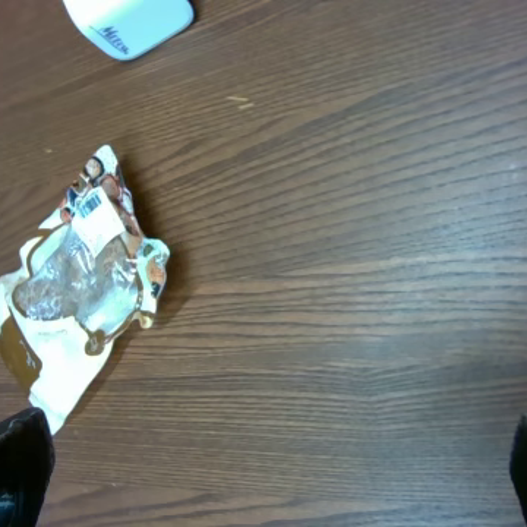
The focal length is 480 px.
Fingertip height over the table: 242 mm
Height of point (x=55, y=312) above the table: 26 mm
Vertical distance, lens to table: 331 mm
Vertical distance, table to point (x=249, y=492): 0 mm
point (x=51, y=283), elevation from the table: 28 mm
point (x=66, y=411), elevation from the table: 17 mm
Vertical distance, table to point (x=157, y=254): 30 mm
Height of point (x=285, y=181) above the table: 0 mm
